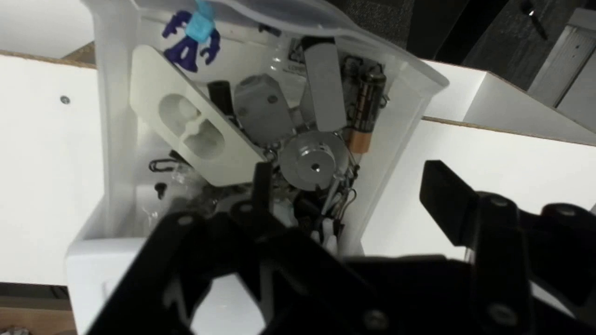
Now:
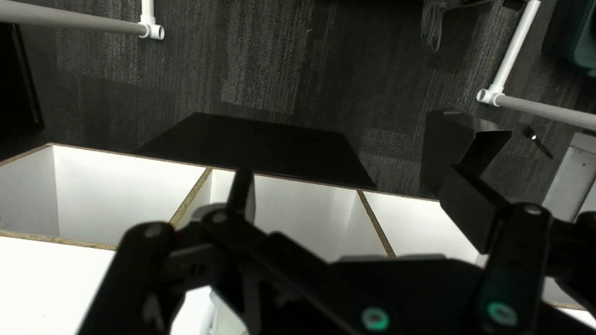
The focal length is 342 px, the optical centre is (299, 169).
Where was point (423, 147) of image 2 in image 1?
[410, 23]
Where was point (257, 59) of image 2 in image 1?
out of view
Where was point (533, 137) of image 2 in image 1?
[531, 12]
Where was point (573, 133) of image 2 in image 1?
[573, 9]
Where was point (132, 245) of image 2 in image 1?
on the gripper
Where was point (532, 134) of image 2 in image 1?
[531, 9]
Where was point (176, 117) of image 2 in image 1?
out of view
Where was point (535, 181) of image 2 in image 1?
[524, 65]
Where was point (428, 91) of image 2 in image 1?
out of view
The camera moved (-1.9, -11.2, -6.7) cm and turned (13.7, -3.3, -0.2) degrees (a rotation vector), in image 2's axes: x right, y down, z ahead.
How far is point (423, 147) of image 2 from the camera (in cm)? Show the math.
In image 1: (410, 23)
Lens distortion: small
Without the rotation = (410, 23) rotated by (-13.7, 3.3, 0.2) degrees = (424, 111)
Disparity in y = 111 - 147 = -36 px
Pixels from centre = 111 - 169 = -58 px
Depth = (focal length · move down - pixels from centre · move ahead) / disparity = (342 · (-11.2) - (-58) · (-6.7)) / (-36) = (-3830.4 - 388.6) / (-36) = -4219 / (-36) = 117.2 cm
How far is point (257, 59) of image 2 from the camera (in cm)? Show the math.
In image 1: out of view, so can't triangulate
Depth by eye ≈ 106.7 cm
